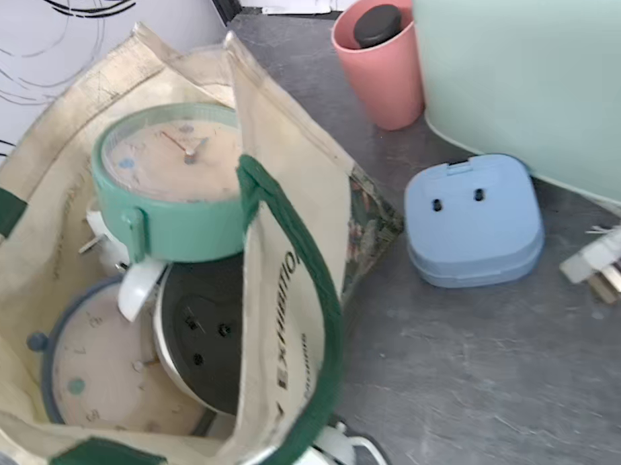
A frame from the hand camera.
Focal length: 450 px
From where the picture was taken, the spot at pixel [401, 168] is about 45 cm away.
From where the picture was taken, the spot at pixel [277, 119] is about 27 cm away.
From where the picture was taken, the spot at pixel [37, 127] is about 35 cm away.
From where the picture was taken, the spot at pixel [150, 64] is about 31 cm away.
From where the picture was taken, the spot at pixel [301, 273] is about 25 cm away.
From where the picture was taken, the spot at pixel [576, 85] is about 30 cm away.
